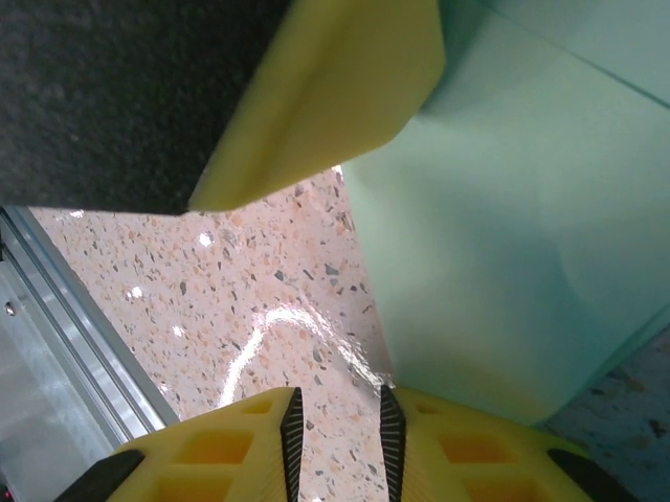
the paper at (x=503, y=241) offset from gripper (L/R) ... 3 centimetres to the right
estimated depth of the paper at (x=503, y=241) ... 7 centimetres
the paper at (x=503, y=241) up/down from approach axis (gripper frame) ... 4 centimetres up
